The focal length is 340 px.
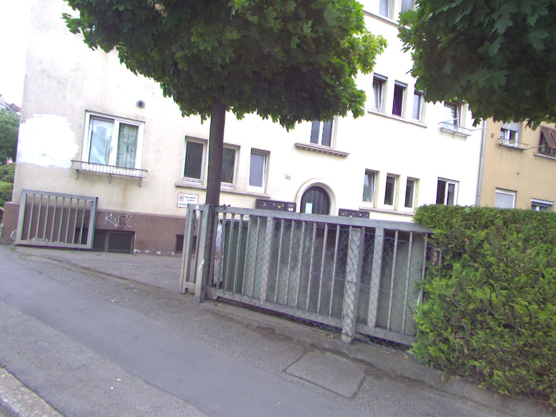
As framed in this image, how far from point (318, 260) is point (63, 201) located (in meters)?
6.47

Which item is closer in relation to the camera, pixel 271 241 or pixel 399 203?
pixel 271 241

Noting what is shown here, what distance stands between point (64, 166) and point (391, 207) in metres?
9.19

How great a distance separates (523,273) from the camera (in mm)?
2463

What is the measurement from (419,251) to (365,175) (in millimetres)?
7719

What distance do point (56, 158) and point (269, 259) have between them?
6.17 m

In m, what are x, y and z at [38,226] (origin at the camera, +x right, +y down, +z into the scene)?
(-4.99, 0.36, 7.44)

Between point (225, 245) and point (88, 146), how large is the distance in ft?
17.2

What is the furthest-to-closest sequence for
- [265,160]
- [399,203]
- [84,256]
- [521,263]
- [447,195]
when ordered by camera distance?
1. [447,195]
2. [399,203]
3. [265,160]
4. [84,256]
5. [521,263]

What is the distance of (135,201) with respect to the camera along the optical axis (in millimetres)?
8279

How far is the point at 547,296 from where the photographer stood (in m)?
2.38

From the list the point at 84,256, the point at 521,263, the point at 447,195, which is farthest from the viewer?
the point at 447,195

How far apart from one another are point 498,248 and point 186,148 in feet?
25.1

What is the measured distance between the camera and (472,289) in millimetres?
2673

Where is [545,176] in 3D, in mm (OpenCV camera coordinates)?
(11162, -1303, 13777)

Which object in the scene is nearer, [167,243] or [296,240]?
[296,240]

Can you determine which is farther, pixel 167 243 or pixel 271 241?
pixel 167 243

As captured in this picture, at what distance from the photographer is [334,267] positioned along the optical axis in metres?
3.69

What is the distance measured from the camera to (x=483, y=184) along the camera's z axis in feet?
41.7

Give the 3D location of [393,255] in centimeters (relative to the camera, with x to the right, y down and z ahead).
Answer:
(115, 45, 334)

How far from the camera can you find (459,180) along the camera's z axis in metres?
12.2

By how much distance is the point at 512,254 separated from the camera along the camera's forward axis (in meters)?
2.54

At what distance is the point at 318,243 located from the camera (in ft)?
12.6
